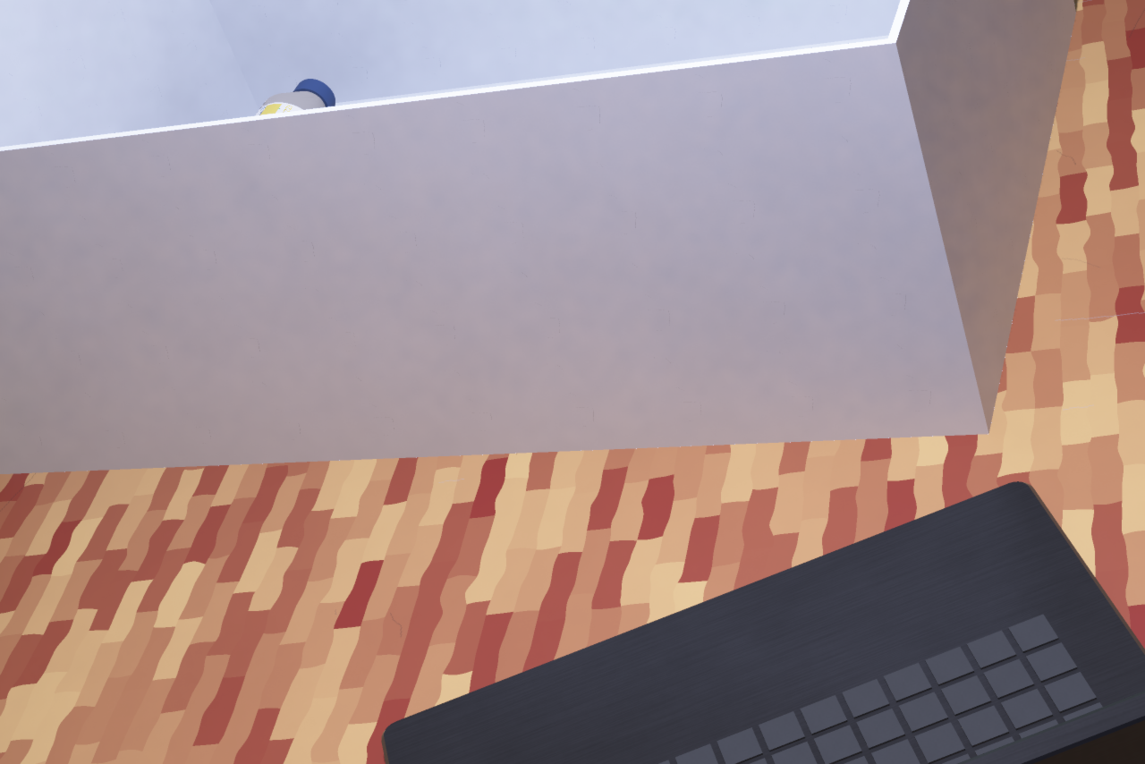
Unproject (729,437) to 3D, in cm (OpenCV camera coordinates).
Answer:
(8.0, 2.8, 104.0)

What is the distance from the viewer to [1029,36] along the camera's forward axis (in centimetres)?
113.3

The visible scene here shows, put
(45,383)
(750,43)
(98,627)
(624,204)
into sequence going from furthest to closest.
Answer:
(750,43), (45,383), (98,627), (624,204)

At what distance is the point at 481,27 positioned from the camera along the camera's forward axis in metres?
1.407

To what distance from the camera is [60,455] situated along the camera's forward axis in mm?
1205

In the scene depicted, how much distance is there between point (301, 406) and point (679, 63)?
40.9 centimetres

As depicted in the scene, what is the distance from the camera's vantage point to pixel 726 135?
3.020 feet

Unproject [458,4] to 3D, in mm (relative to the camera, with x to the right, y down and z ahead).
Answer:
(-78, -258, 1400)

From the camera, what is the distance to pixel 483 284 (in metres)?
1.021

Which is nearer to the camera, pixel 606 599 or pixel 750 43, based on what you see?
pixel 606 599

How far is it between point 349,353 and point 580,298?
0.144 metres

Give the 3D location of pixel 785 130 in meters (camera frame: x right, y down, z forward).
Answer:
(0.095, -0.112, 0.909)

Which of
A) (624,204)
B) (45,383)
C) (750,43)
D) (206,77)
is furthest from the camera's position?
(206,77)

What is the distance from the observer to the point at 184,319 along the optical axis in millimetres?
1099

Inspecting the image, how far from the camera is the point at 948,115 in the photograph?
947mm

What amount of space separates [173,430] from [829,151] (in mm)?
444

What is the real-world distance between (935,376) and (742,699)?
0.639 ft

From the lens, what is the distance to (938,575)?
2.976 ft

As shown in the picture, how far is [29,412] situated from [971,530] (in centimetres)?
56.4

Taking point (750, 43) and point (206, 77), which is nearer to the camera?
point (750, 43)

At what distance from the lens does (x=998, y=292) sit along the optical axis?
3.369 feet

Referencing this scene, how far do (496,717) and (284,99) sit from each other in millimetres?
605
